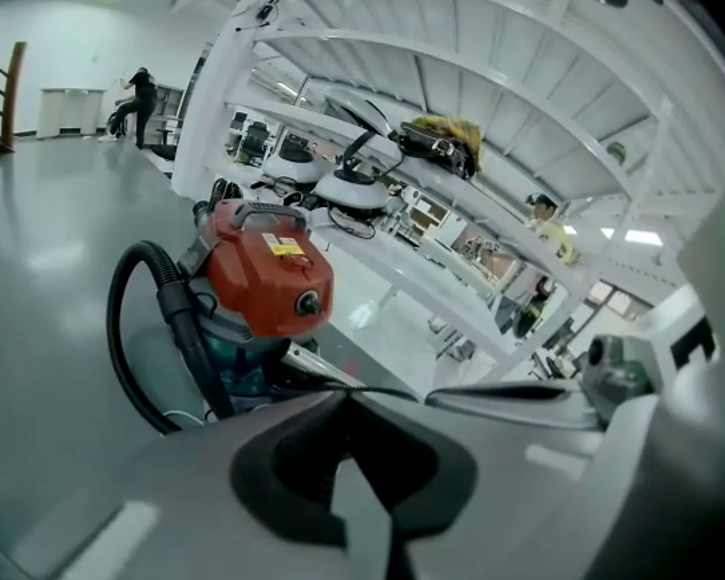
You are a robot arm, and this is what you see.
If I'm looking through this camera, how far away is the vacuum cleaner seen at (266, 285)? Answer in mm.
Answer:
Around 251 mm.
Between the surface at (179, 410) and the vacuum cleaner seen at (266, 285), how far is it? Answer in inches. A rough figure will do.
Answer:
Around 17 in, point to point.
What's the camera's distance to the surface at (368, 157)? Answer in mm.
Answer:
It's roughly 1173 mm from the lens.
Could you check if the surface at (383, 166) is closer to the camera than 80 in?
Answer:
Yes.
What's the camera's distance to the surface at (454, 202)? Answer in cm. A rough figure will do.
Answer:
The surface at (454, 202) sits about 107 cm away.
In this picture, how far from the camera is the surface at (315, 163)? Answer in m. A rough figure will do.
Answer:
Roughly 0.92 m.
